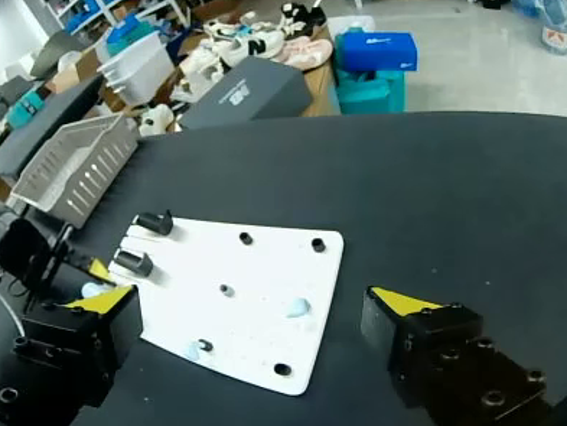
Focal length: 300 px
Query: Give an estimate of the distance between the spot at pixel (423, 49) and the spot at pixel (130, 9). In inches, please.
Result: about 135.8 in
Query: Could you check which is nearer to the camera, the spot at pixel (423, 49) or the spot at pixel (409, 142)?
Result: the spot at pixel (409, 142)
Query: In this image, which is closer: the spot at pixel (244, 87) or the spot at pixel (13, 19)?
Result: the spot at pixel (244, 87)
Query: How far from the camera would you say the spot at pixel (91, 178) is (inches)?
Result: about 18.6 in
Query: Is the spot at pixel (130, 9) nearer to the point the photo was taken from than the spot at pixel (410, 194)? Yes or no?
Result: no
